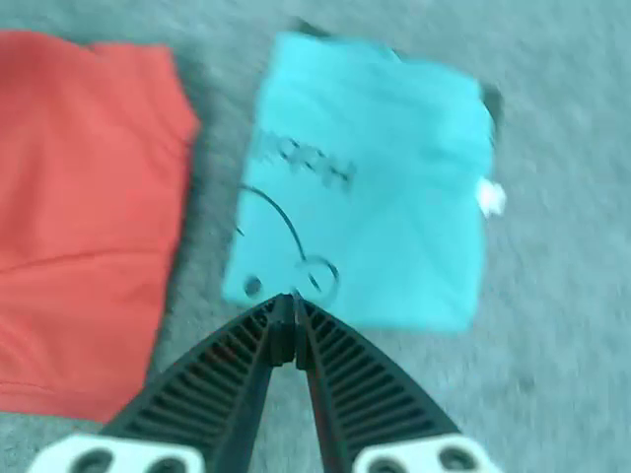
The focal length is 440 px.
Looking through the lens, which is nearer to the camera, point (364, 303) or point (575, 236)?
point (364, 303)

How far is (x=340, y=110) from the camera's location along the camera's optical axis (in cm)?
26.4

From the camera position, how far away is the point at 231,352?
0.356 feet

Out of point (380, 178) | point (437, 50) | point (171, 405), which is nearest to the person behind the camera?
point (171, 405)

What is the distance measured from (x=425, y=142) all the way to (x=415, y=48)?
0.088 m

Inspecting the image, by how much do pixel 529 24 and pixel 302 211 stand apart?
0.815 ft

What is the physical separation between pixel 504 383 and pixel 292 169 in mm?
216

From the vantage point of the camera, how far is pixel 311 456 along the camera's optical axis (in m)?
0.278

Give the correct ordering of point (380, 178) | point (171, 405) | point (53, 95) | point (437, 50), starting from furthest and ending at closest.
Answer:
point (437, 50)
point (380, 178)
point (53, 95)
point (171, 405)

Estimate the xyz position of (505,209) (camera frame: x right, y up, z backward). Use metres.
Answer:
(0.134, 0.021, -0.330)

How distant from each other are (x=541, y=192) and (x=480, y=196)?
10.1cm

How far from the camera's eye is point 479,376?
0.315 metres

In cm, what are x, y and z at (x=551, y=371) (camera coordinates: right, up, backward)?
(16.8, -10.0, -33.2)

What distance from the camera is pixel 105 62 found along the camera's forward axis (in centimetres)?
22.3

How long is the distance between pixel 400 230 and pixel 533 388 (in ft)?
0.555

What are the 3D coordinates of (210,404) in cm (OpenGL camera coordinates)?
(-2.3, -3.3, -8.9)

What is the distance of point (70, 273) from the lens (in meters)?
0.229

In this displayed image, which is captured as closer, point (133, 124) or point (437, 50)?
point (133, 124)

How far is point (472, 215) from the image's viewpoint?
267mm

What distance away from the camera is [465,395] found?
0.312 meters

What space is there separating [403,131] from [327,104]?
1.96 inches

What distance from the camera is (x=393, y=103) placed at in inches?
10.61
